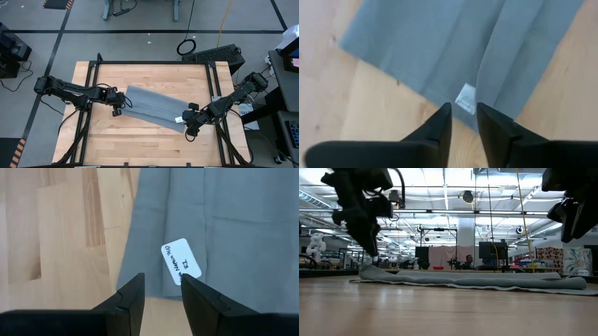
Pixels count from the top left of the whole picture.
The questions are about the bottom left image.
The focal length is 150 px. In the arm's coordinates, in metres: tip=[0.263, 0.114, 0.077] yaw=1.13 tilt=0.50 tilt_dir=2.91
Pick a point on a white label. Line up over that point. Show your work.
White label: pixel (181, 261)
Spot straight below the gripper: (166, 276)
Error right in the image ≈ 0.019 m
Error up in the image ≈ 0.018 m
Image right, in the arm's axes = (cos(yaw), sin(yaw)) = (cos(1.13), sin(1.13)) = (0.427, 0.904)
Image up, in the arm's axes = (-sin(yaw), cos(yaw)) = (-0.904, 0.427)
Move = error right × image right + error up × image up = 0.019 × (0.427, 0.904) + 0.018 × (-0.904, 0.427) = (-0.008, 0.025) m
Goal = tip + move = (0.263, 0.114) + (-0.008, 0.025) = (0.255, 0.139) m
Length of the move = √((-0.008)² + 0.025²) = 0.026 m
Lined up before moving (within 0.02 m)? 0.026 ≥ 0.02, so no
